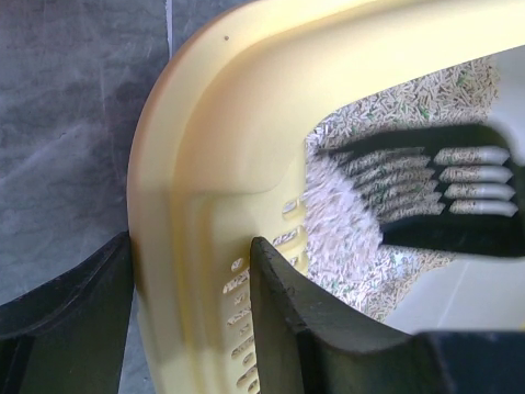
The side-to-side move that centers the gripper on the litter box at (231, 110) is 1.2 cm right.
Compared with the fingertips, the black slotted scoop at (444, 187) sits off to the side by 14.1 cm right.
Along where the gripper points, the separation between its tips and the black slotted scoop at (444, 187) is 8.2 cm.
